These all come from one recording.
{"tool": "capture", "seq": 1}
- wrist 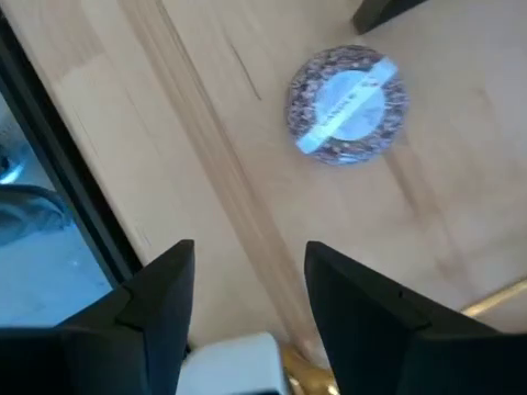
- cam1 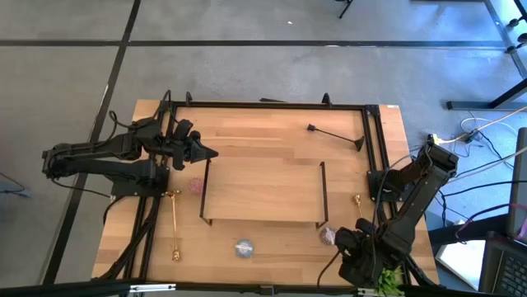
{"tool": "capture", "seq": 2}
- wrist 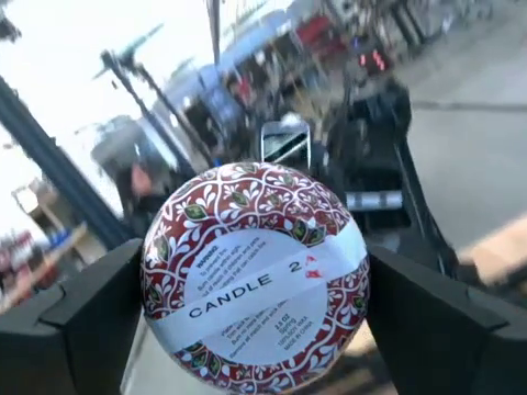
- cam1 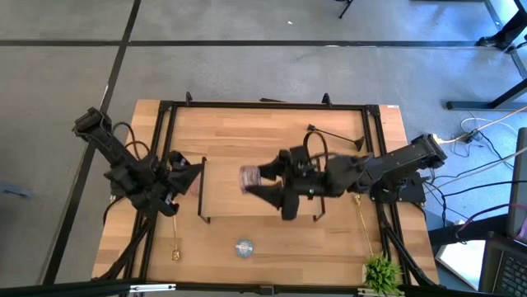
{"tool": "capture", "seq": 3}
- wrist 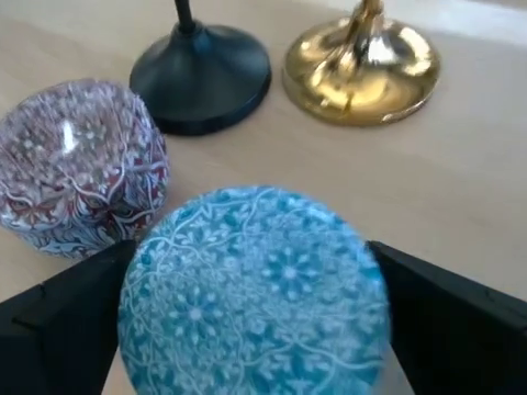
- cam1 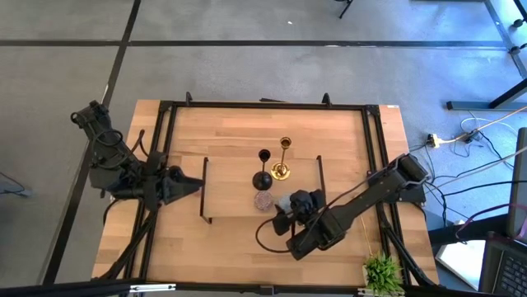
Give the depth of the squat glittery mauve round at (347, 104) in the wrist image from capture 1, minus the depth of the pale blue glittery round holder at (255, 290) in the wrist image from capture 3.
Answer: 98 mm.
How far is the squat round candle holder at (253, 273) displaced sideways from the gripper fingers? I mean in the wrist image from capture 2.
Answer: Left: 2 mm.
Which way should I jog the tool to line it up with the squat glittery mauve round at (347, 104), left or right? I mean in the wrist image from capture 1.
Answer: Right.
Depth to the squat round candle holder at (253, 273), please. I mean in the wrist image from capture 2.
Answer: 87 mm.
